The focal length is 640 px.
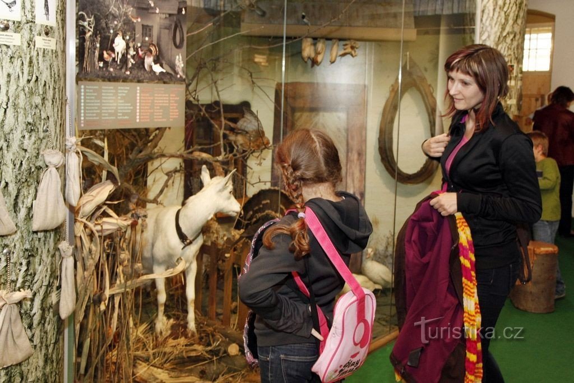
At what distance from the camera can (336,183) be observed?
184 centimetres

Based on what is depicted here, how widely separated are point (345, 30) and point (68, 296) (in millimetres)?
1996

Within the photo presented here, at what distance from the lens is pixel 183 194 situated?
281 cm

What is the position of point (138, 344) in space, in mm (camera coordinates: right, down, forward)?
(-648, 666, 2795)

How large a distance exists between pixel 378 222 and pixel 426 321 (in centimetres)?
156

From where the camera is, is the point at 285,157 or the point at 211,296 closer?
the point at 285,157

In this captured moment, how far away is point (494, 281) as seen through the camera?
2.27m

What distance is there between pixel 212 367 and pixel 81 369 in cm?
65

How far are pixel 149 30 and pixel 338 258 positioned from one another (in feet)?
4.43

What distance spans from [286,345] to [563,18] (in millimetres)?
8085

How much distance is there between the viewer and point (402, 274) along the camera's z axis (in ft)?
8.51

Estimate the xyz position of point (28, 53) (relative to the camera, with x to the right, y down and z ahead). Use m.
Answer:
(-0.82, -0.44, 2.04)

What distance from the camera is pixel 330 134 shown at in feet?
11.5

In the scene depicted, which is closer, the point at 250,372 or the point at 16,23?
the point at 16,23

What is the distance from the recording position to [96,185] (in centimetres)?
250

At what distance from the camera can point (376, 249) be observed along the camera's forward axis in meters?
3.90

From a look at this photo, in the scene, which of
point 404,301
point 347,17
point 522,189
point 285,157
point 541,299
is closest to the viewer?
point 285,157

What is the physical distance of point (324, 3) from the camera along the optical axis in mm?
3271

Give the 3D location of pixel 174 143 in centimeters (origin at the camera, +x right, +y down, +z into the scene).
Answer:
(-48, -20, 276)

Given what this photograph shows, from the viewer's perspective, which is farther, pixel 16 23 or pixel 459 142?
pixel 459 142

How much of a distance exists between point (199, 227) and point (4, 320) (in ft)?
3.28

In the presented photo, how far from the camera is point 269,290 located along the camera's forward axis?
5.40ft

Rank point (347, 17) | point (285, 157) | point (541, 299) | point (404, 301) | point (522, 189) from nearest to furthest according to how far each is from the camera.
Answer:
point (285, 157) → point (522, 189) → point (404, 301) → point (347, 17) → point (541, 299)
